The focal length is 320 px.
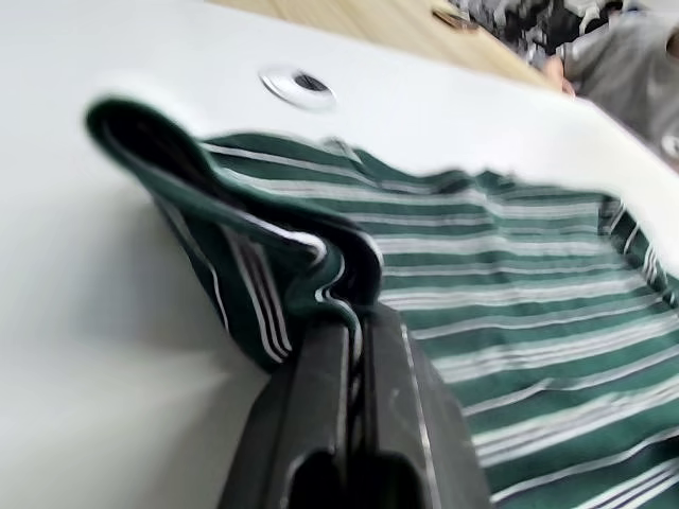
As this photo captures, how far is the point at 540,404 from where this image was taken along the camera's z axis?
0.133m

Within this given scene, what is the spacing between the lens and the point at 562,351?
15.8 cm

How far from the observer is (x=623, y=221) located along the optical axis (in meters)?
0.261

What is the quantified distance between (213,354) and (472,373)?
0.326 ft

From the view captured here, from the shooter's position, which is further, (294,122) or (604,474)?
(294,122)

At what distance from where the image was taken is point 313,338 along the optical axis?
6.8 centimetres

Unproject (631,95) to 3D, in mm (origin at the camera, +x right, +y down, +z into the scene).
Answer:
(783, -502, 874)

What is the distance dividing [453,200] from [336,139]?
0.086m

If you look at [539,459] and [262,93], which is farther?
[262,93]

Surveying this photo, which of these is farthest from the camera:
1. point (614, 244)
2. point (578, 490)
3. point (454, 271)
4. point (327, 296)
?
point (614, 244)

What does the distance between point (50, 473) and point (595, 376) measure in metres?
0.209

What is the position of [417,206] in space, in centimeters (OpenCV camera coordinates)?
(4.1, -4.2, 18.7)

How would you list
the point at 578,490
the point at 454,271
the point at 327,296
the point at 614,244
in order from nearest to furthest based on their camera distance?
the point at 327,296 < the point at 578,490 < the point at 454,271 < the point at 614,244

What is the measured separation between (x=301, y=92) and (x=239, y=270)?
198 millimetres

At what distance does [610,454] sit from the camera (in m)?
0.128

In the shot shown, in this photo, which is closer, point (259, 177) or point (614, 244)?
point (259, 177)

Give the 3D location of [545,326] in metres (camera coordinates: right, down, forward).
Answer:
(0.102, 0.025, 0.167)

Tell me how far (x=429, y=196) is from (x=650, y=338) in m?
0.156

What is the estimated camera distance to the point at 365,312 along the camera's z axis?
7.5cm

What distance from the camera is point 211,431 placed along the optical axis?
0.097 meters

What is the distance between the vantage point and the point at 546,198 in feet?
0.822

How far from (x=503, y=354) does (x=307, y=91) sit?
21.8 cm

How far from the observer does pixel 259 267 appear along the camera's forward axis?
3.27 inches
